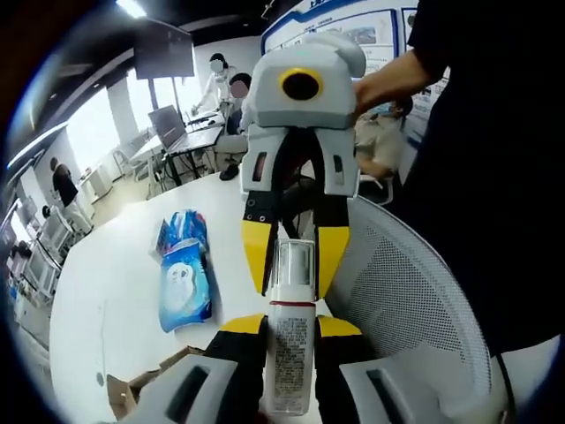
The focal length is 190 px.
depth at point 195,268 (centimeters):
33.0
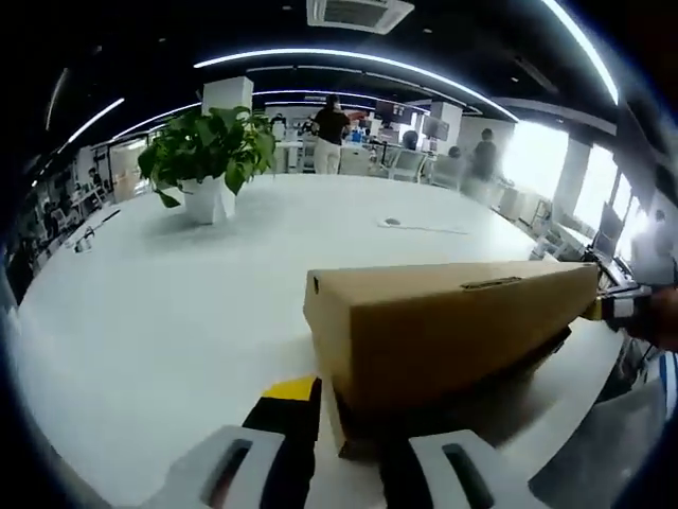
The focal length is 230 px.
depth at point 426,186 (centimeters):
100.2
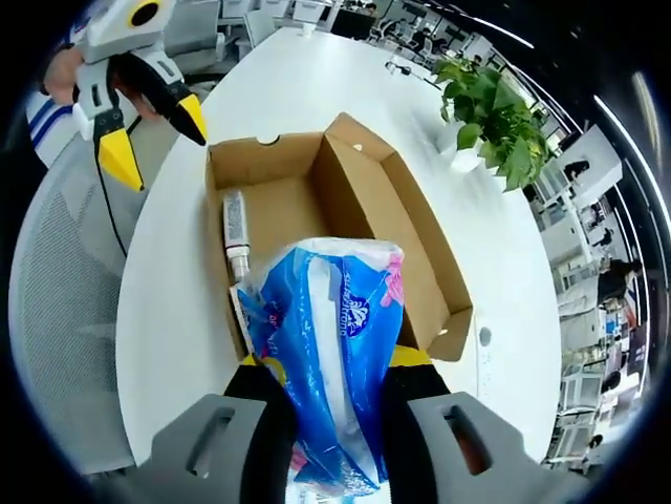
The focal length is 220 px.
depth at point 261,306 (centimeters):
8.7
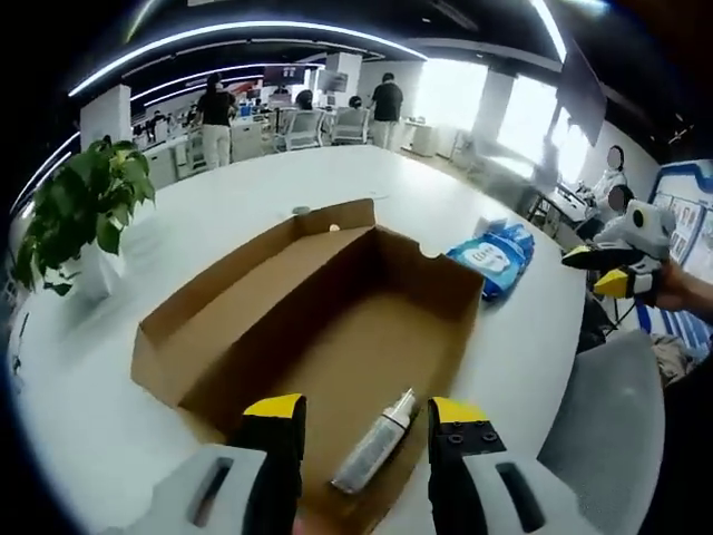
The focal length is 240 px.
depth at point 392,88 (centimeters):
226.1
